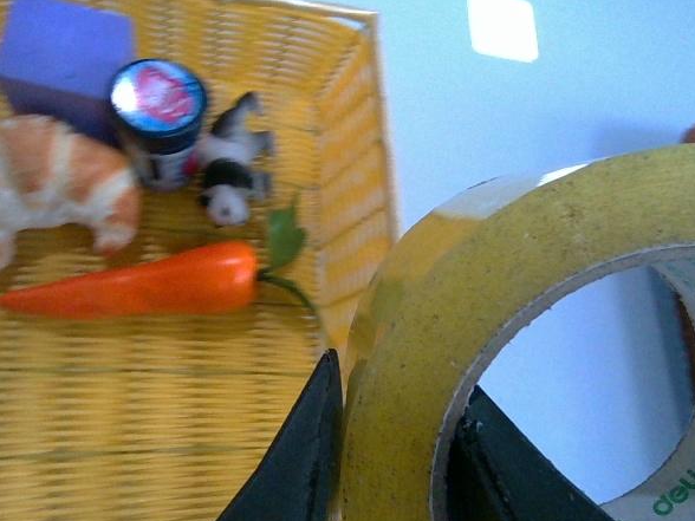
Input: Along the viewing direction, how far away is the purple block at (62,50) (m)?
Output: 0.245
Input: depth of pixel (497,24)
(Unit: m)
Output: 0.454
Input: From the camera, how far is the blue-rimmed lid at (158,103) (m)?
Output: 0.234
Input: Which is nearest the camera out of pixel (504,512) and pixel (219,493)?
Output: pixel (504,512)
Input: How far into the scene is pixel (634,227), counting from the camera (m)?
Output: 0.073
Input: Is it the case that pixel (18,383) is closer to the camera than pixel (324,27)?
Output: Yes
